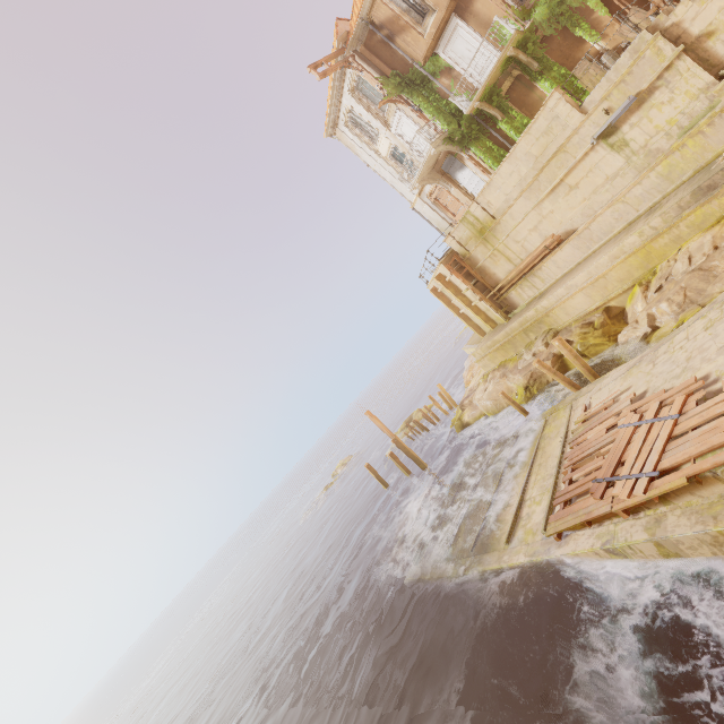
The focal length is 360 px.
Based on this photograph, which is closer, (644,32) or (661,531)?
(661,531)

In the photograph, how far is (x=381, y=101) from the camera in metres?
20.6

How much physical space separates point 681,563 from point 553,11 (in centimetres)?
2145

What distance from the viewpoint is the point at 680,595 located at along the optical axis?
22.2 ft

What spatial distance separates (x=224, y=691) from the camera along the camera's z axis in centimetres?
2575

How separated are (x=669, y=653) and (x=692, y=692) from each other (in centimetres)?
69

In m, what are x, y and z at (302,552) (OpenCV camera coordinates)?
(-6.53, 20.95, 39.78)

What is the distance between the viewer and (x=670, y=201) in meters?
12.4

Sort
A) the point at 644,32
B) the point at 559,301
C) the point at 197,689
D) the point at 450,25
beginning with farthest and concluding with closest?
the point at 197,689
the point at 450,25
the point at 559,301
the point at 644,32

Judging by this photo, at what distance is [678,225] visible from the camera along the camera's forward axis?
1205 centimetres

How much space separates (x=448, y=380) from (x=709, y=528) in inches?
1560

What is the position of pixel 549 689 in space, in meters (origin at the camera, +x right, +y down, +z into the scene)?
(3.88, 6.80, 7.51)

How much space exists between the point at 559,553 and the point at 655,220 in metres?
11.5

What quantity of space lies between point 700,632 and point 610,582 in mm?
1788

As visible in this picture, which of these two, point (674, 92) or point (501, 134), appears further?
point (501, 134)

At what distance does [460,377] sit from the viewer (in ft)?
133

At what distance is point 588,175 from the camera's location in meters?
14.4

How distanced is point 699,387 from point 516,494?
637 centimetres

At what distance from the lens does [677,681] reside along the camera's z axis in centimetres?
594

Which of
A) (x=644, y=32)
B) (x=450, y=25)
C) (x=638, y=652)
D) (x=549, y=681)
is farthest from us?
(x=450, y=25)

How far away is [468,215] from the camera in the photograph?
61.3 feet

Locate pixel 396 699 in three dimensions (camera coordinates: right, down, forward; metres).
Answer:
(1.07, 10.49, 11.24)
